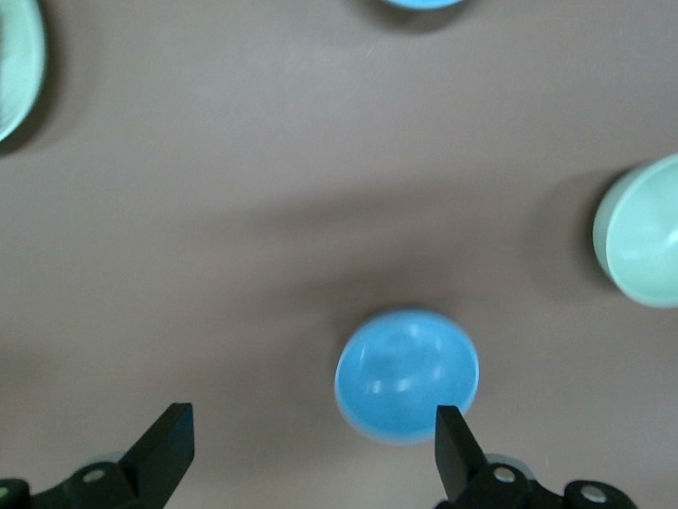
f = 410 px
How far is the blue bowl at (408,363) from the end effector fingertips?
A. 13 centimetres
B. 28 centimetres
B.
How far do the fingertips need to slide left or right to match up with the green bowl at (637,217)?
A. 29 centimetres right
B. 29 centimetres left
A.
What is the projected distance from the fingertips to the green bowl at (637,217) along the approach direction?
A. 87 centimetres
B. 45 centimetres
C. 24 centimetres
C.
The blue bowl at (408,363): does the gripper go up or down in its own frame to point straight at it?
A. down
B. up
A.
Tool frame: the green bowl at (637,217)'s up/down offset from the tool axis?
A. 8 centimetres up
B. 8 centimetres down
A.
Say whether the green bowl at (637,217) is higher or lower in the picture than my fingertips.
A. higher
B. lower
A.
